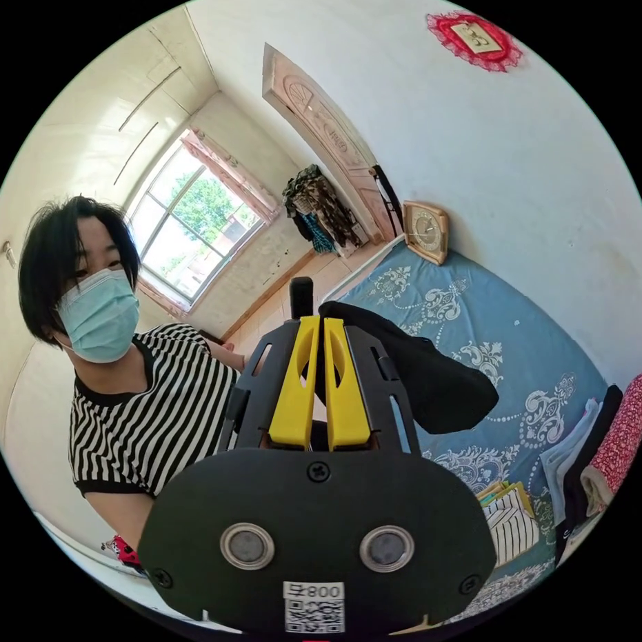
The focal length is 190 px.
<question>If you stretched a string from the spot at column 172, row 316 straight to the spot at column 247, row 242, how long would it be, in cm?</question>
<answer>Straight line: 242.2 centimetres.</answer>
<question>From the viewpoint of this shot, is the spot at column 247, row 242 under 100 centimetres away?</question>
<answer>No.</answer>
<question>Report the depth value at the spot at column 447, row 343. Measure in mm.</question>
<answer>831 millimetres or so.</answer>
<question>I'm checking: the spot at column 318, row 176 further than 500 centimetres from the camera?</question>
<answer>No.</answer>
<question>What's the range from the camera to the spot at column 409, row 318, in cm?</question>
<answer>I'd estimate 105.4 centimetres.</answer>
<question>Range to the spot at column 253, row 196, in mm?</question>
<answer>It's about 2546 millimetres away.</answer>
